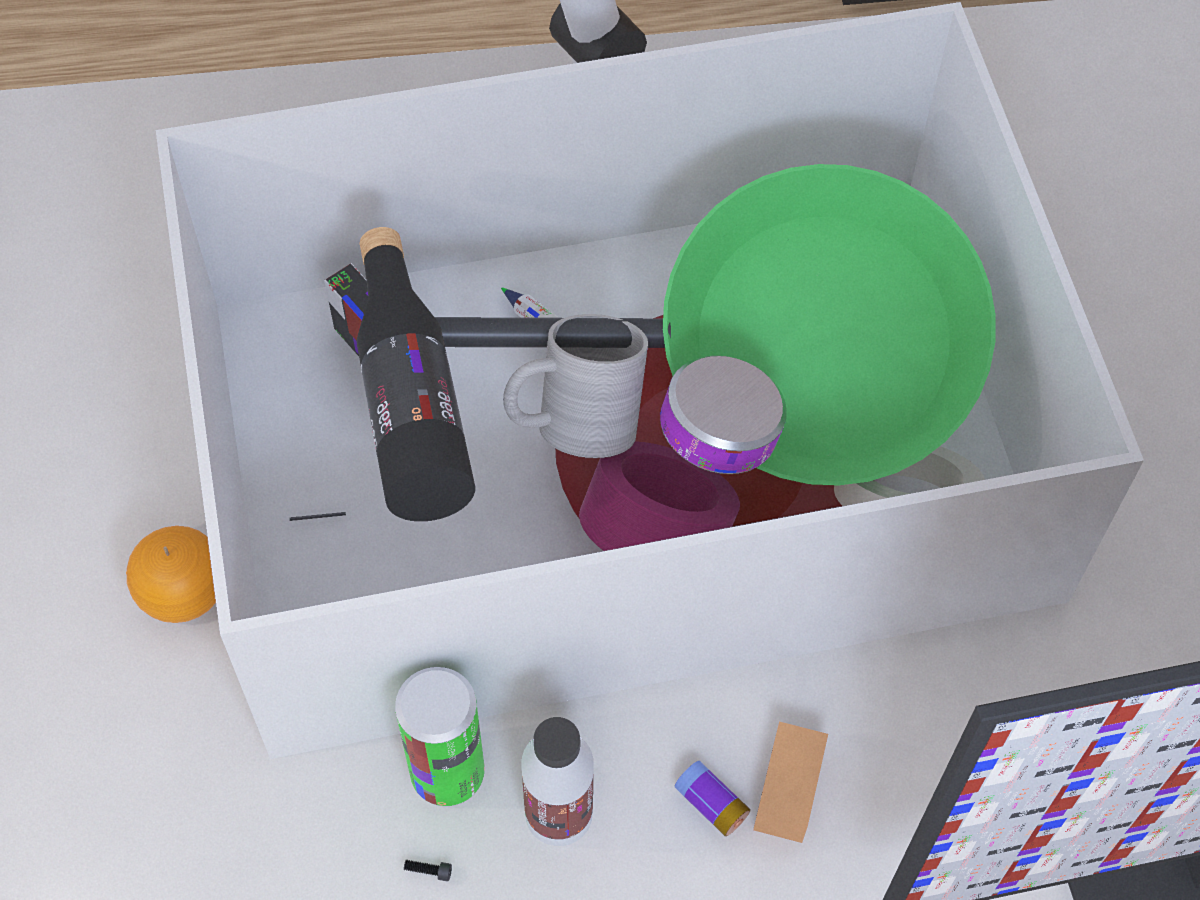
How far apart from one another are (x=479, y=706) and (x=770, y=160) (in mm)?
504

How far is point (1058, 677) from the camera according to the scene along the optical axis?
1414 mm

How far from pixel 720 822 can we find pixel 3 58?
164.1cm

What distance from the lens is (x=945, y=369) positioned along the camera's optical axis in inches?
56.08

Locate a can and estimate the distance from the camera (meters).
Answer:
(441, 735), 1.246 meters

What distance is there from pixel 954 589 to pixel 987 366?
16.2cm

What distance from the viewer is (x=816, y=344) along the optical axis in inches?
56.34

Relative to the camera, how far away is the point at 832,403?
142.2 cm

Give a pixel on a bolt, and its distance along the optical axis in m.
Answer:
(430, 869), 1.330 m

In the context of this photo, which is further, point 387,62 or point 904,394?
point 387,62

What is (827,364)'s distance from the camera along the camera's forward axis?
1.428 metres

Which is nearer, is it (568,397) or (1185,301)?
(568,397)

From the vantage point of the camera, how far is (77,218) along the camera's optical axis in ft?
5.271

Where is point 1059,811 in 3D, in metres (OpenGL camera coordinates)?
(0.249, -0.196, -1.046)

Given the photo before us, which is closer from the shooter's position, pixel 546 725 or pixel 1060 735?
pixel 1060 735

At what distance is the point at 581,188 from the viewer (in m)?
1.530

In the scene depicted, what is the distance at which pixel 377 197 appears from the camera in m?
1.485

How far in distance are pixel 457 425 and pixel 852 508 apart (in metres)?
0.267

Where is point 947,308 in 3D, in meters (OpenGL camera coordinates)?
(0.258, 0.105, -1.432)
